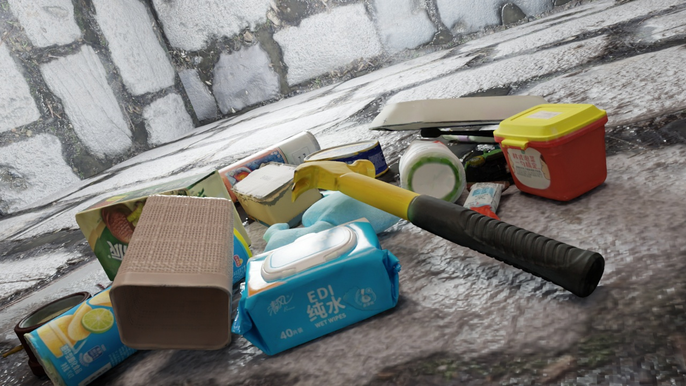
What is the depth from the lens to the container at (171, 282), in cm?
43.4
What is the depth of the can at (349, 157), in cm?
79.7
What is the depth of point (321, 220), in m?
0.526
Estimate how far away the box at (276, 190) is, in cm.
72.8
